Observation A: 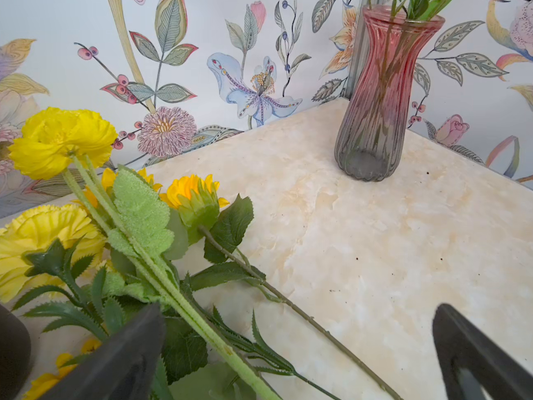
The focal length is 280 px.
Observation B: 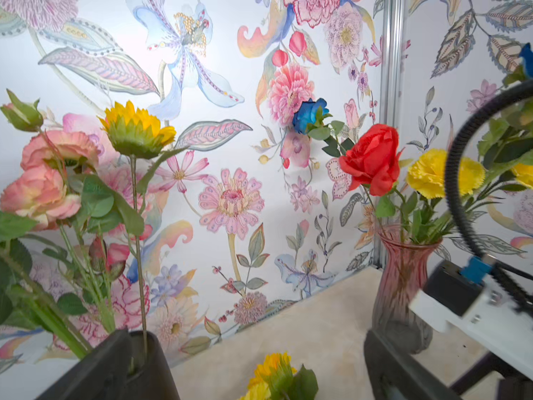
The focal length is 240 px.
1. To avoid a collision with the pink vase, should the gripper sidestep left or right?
Left.
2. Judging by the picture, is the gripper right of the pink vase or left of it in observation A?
Left.
